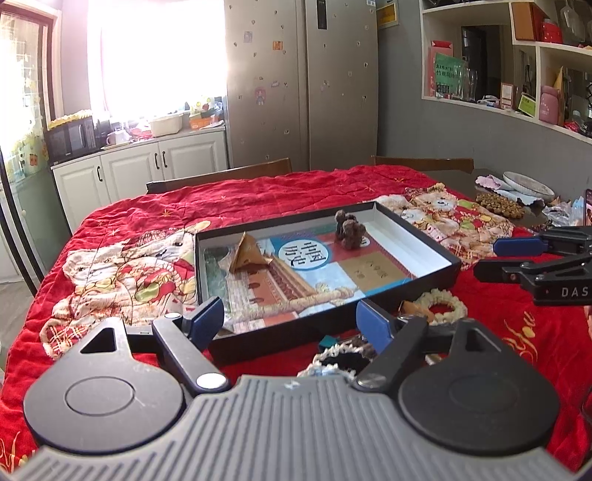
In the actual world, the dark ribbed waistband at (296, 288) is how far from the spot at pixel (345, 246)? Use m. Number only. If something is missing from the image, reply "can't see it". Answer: can't see it
